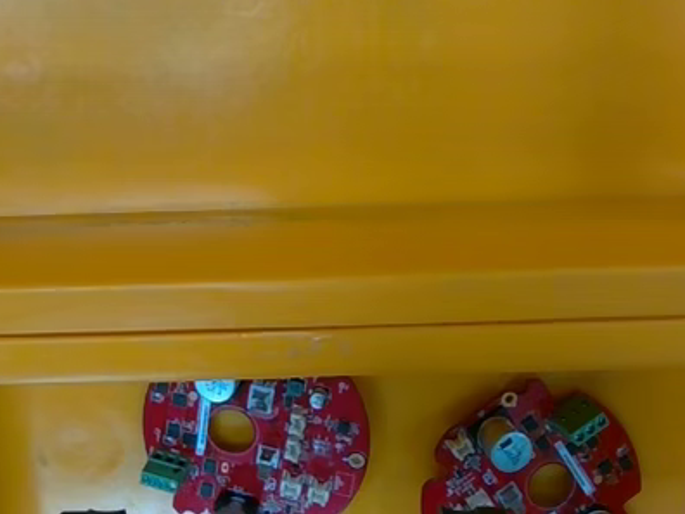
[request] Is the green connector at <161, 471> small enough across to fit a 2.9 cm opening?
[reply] yep
